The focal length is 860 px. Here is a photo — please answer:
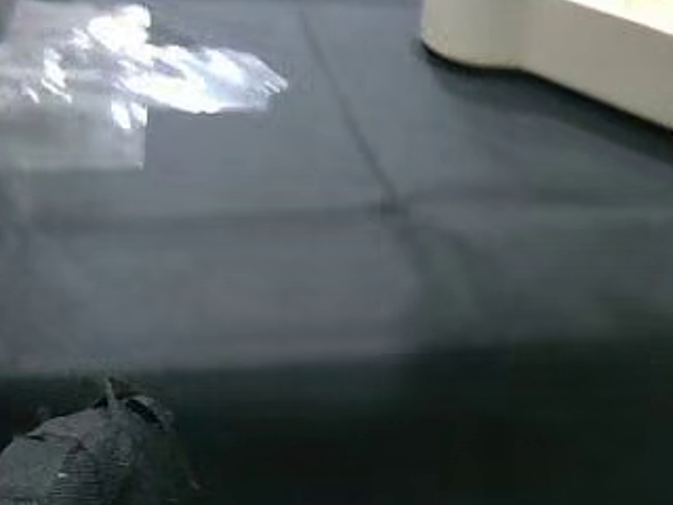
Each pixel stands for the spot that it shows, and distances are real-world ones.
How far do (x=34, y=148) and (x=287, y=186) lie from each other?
3.33 inches

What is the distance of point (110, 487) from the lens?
0.083 meters

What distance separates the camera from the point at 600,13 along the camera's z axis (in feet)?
1.181

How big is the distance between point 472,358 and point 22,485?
0.166 metres

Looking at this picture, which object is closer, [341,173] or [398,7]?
[341,173]

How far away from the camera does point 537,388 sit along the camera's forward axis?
0.232 metres

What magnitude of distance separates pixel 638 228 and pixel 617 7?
0.412 feet

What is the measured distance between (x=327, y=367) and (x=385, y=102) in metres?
0.160

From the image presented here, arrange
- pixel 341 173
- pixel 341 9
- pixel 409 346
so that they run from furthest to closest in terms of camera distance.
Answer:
pixel 341 9
pixel 341 173
pixel 409 346

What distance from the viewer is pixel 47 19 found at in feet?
1.284

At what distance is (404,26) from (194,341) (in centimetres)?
25.4

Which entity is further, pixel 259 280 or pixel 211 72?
pixel 211 72

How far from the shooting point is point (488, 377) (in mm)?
229

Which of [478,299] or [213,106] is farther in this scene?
[213,106]

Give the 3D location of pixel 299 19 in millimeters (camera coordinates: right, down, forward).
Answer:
(-17, -109, 420)

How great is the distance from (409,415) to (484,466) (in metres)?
0.029

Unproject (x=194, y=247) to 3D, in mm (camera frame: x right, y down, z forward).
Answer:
(-41, -1, 256)

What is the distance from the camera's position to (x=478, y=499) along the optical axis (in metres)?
0.240

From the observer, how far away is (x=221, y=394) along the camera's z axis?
218 mm

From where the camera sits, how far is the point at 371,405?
0.737 feet

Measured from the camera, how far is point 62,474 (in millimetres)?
77

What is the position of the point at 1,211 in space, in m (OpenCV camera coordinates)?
(-0.098, -0.011, 0.262)

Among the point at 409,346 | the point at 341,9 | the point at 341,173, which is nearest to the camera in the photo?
the point at 409,346
